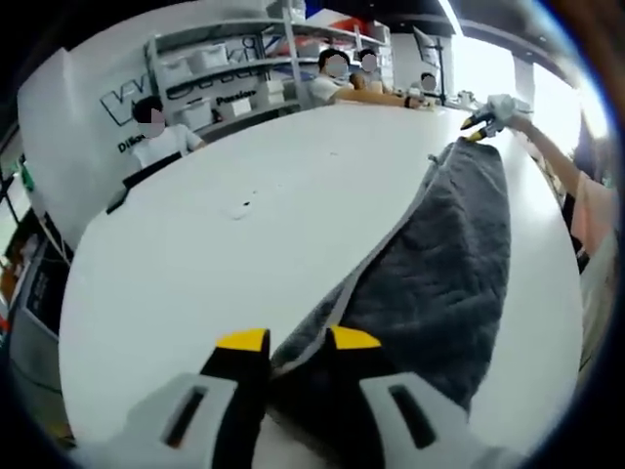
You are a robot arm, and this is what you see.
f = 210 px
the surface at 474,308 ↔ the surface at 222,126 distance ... 2244 mm
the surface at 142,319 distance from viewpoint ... 173 mm
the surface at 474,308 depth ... 115 mm
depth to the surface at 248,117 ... 2014 mm
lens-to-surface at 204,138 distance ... 1640 mm
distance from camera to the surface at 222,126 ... 1749 mm
